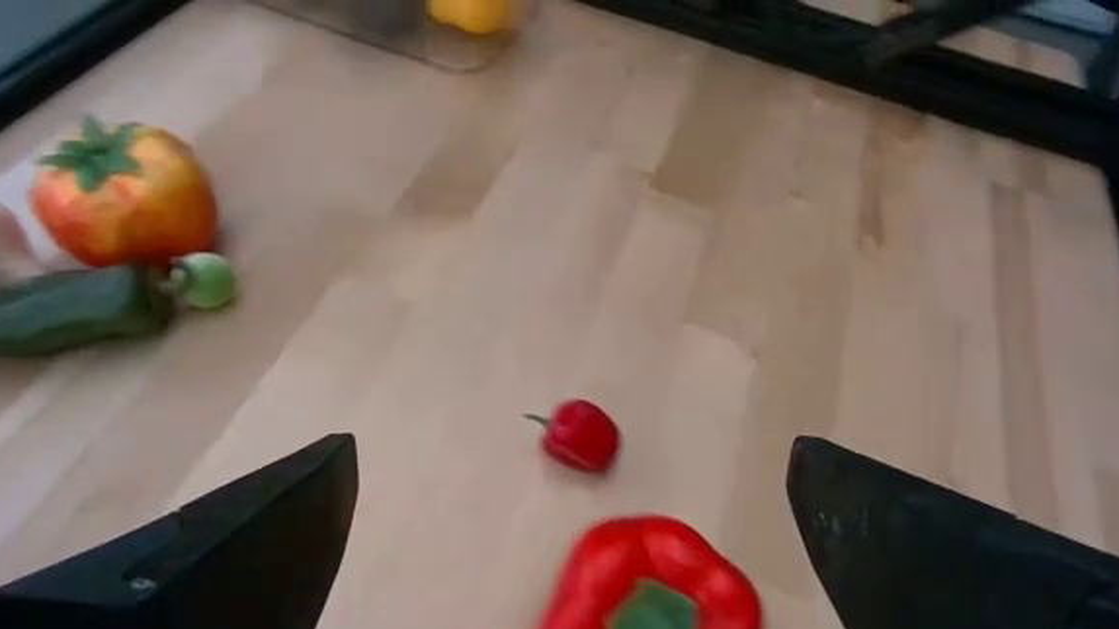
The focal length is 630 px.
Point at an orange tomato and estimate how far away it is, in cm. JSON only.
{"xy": [124, 202], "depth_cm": 29.7}
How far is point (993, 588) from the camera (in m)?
0.065
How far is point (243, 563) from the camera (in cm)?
7.2
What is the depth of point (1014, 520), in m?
0.074
